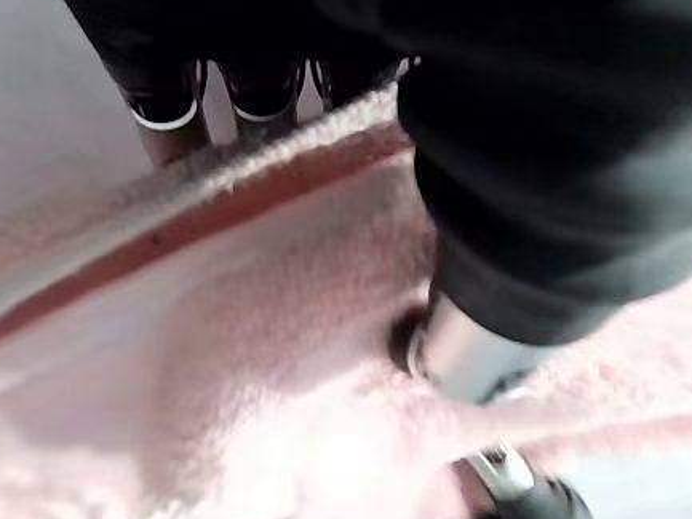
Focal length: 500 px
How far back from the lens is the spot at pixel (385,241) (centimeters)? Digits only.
14.1
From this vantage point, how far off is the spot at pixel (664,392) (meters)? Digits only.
0.166
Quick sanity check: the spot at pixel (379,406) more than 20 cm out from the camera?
nope
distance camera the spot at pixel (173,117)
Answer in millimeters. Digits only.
127
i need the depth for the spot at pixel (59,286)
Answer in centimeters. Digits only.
13.5
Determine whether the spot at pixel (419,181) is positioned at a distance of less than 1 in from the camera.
nope
